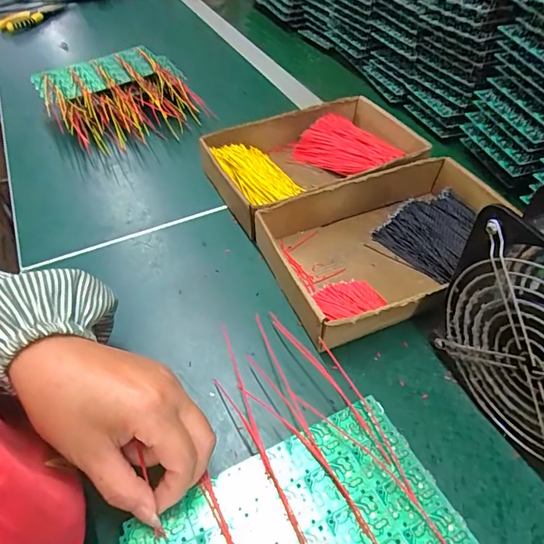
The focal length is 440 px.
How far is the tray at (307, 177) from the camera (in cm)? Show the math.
Edge pixels: (217, 193), (387, 112)
True size ≈ 22.0 cm
Size in pixels = √((387 − 217)² + (193 − 112)²) = 188 px
Depth = focal length × true size / size in pixels = 440 × 22.0 / 188 = 51.5 cm
